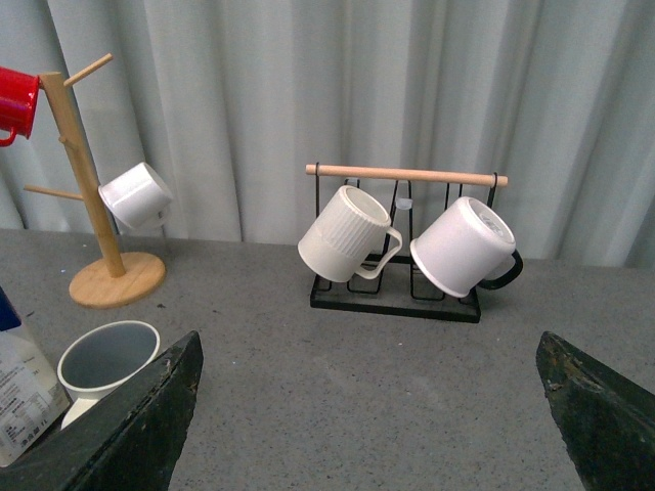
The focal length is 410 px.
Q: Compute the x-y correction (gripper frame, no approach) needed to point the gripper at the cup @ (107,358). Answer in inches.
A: It's 8.6 inches left and 8.4 inches down.
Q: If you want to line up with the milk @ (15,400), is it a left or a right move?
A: Left, that's it.
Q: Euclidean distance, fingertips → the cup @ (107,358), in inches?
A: I estimate 14.5 inches.
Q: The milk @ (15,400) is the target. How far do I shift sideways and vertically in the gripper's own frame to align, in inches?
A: Shift 10.5 inches left and 8.0 inches down.
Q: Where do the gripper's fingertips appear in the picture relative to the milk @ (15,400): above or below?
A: The gripper's fingertips appear above the milk @ (15,400) in the picture.
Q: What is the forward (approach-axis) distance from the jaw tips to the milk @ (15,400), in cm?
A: 15.0 centimeters along the approach axis.
